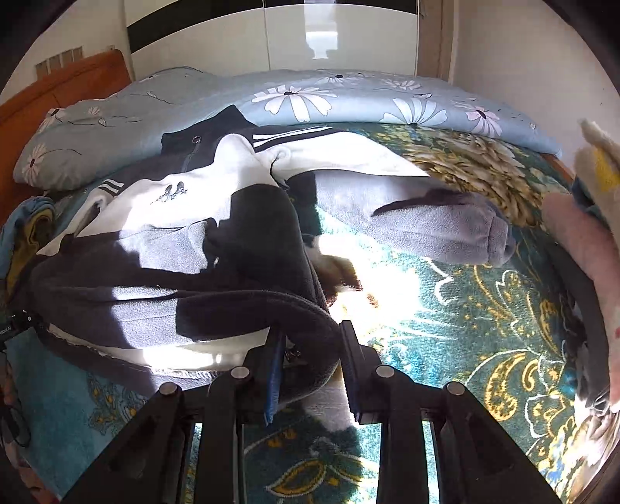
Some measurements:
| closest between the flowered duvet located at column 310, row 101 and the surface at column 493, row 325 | The surface at column 493, row 325. |
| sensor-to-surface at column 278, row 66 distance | 1159 millimeters. |
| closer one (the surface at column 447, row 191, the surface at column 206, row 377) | The surface at column 206, row 377. |
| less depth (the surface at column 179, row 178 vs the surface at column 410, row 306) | The surface at column 410, row 306. |
